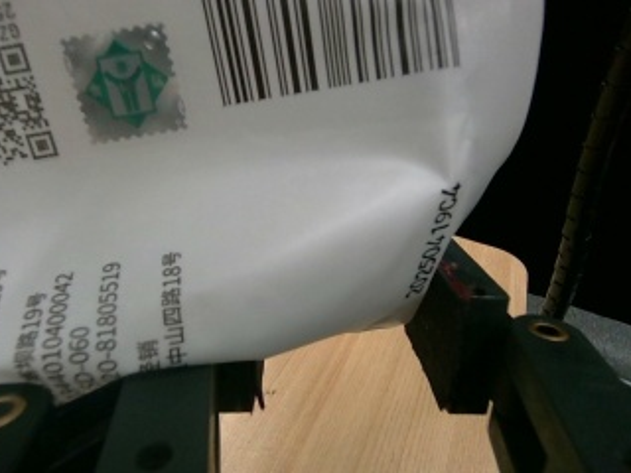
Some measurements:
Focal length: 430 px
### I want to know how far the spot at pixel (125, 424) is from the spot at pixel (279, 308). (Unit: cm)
Roughly 2.5 cm.

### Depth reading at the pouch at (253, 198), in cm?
Roughly 6.6 cm.

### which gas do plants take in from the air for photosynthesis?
carbon dioxide

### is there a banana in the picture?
no, there isn't one

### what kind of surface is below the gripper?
a light wood-look tabletop

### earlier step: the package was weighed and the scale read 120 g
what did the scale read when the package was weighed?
120 g

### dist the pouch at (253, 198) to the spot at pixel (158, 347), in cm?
Roughly 2.6 cm.

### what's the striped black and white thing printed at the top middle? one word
barcode

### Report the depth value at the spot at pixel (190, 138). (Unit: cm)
Roughly 6.6 cm.

